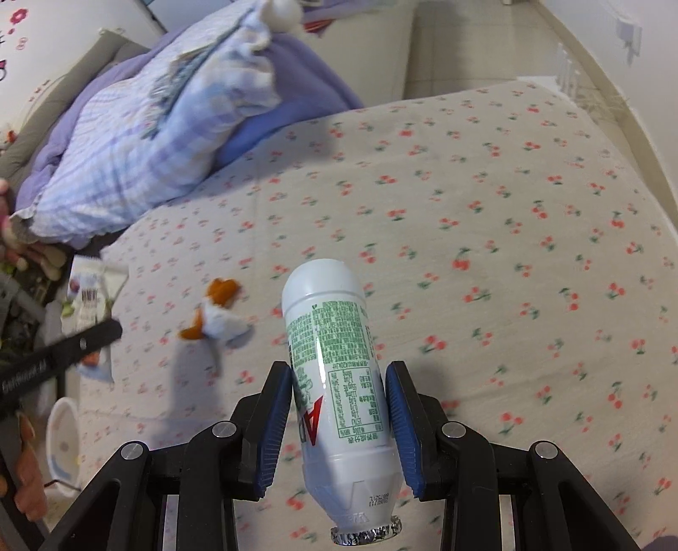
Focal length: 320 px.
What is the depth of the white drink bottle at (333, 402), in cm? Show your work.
Actual size ~ 2.7 cm
Opposite edges: (297, 407), (385, 396)
Size in the image = sqrt((385 - 297)**2 + (407 - 396)**2) = 89 px
Depth = focal length * actual size / size in the image = 320 * 2.7 / 89 = 9.7 cm
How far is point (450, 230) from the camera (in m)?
0.240
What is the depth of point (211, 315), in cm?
25.5
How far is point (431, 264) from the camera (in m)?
0.235
